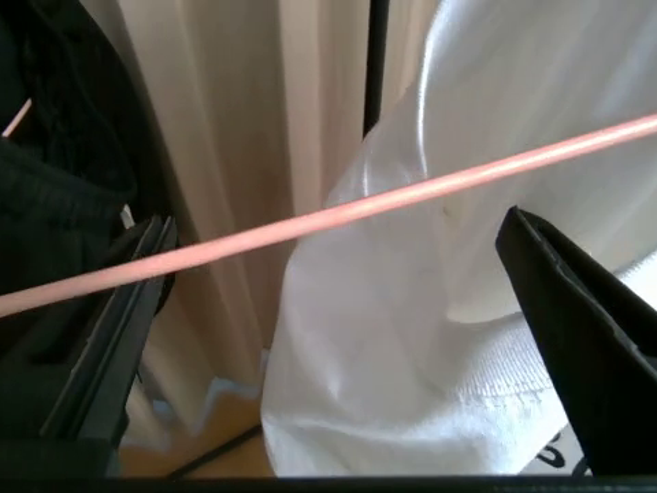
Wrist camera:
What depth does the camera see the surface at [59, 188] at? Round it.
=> 30 centimeters.
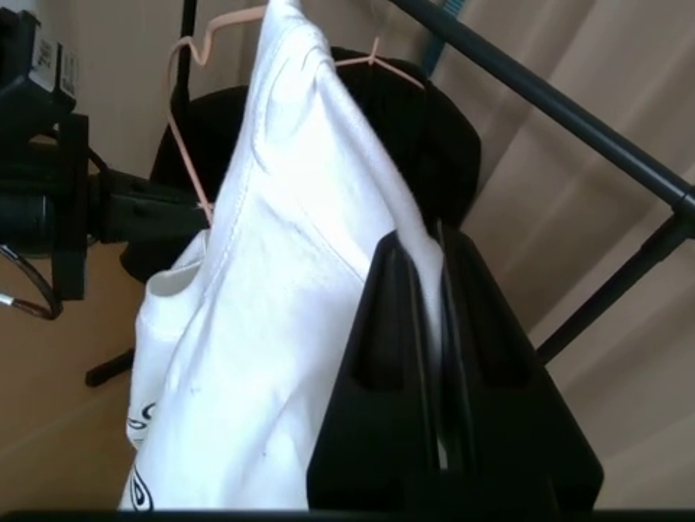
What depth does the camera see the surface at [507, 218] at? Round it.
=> 76 centimeters.
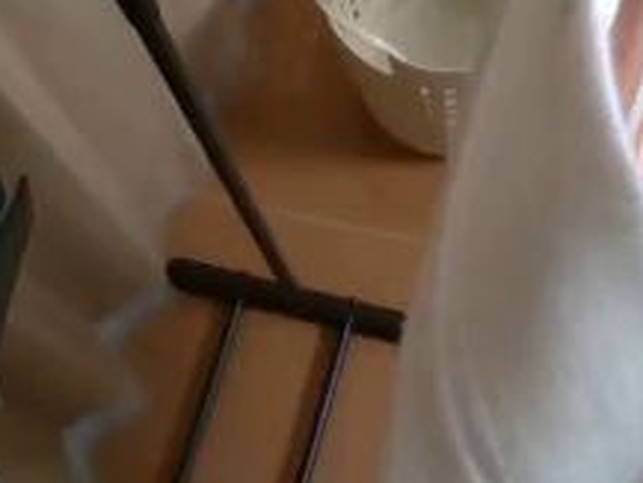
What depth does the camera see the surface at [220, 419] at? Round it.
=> 140 centimeters.
